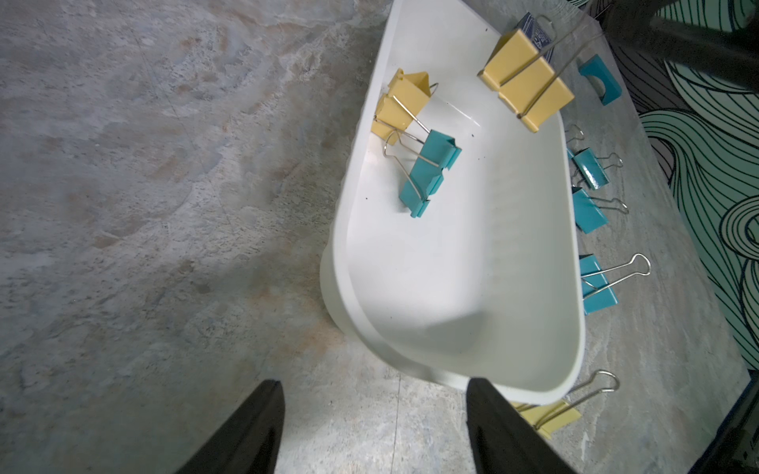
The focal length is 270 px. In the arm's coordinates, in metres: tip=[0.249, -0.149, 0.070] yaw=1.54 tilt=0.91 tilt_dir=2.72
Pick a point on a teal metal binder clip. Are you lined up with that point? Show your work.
Teal metal binder clip: pixel (589, 216)
Going straight down, the gripper lands at: (326, 375)
Error right in the image: about 0.308 m
Error up in the image: about 0.148 m
Image right, in the arm's axes = (cos(yaw), sin(yaw)) = (cos(1.54), sin(1.54)) = (0.031, 1.000)
Image up, in the arm's axes = (-sin(yaw), cos(yaw)) = (-1.000, 0.031)
Move = error right * image right + error up * image up = 0.308 * (0.031, 1.000) + 0.148 * (-1.000, 0.031) = (-0.138, 0.313) m
New position = tip + move = (0.249, -0.149) + (-0.138, 0.313) = (0.111, 0.164) m
Distance to move = sqrt((-0.138)^2 + 0.313^2) = 0.342 m
Lined up (within 0.02 m)? 0.342 >= 0.02, so no
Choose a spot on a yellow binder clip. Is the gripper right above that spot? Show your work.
Yellow binder clip: pixel (409, 86)
Going straight down, the gripper lands at: (326, 375)
Error right in the image: about 0.039 m
Error up in the image: about 0.176 m
Image right, in the arm's axes = (cos(yaw), sin(yaw)) = (cos(1.54), sin(1.54)) = (0.031, 1.000)
Image up, in the arm's axes = (-sin(yaw), cos(yaw)) = (-1.000, 0.031)
Move = error right * image right + error up * image up = 0.039 * (0.031, 1.000) + 0.176 * (-1.000, 0.031) = (-0.175, 0.044) m
New position = tip + move = (0.249, -0.149) + (-0.175, 0.044) = (0.074, -0.105) m
Distance to move = sqrt((-0.175)^2 + 0.044^2) = 0.180 m
Lined up (within 0.02 m)? 0.180 >= 0.02, so no
